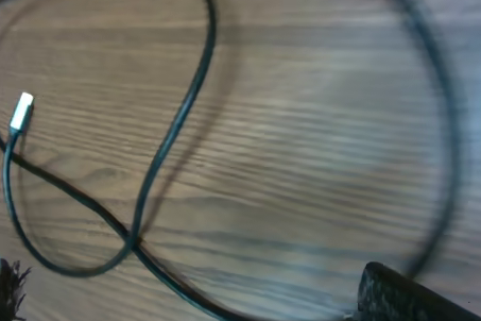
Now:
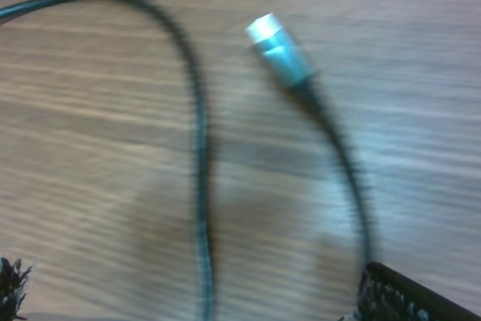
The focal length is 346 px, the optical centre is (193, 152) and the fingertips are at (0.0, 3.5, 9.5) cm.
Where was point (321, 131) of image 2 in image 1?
[390, 1]
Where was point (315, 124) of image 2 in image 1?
out of view
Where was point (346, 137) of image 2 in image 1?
[418, 3]
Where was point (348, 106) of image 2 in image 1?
out of view
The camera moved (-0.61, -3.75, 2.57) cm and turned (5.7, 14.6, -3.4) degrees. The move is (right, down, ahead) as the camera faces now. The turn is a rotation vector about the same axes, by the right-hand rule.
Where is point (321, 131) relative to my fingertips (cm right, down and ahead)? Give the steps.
Match in image 1: (390, 1)
Lens distortion: small
Corrected for the turn = (390, 1) rotated by (-5.7, -14.6, 3.4) degrees = (288, 61)
Shift in y = 61 - 131 = -70 px
Pixels from centre = 61 - 152 = -91 px
Depth = (focal length * move down - pixels from centre * move ahead) / shift = (346 * (-3.75) - (-91) * 2.57) / (-70) = (-1297.5 - (-233.87)) / (-70) = -1063.63 / (-70) = 15.2 cm
Right of the camera = (x - centre x) * depth / focal length = (321 - 193) * 15.2 / 346 = 5.6 cm
Down from the camera = (y - centre y) * depth / focal length = (131 - 152) * 15.2 / 346 = -0.9 cm
From the fingertips = (right, down, depth) - fingertips = (5.6, -0.9, 15.2) - (0.0, 3.5, 9.5) = (5.6, -4.4, 5.7) cm
Is that point where the fingertips would close? no
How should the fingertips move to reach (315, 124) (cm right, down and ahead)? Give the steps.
Match in image 1: out of view, so can't triangulate
Depth by eye: about 15.1 cm
Right of the camera = (x - centre x) * depth / focal length = (315 - 193) * 15.1 / 346 = 5.3 cm
Down from the camera = (y - centre y) * depth / focal length = (124 - 152) * 15.1 / 346 = -1.2 cm
From the fingertips = (right, down, depth) - fingertips = (5.3, -1.2, 15.1) - (0.0, 3.5, 9.5) = (5.3, -4.7, 5.6) cm
Is that point where the fingertips would close? no
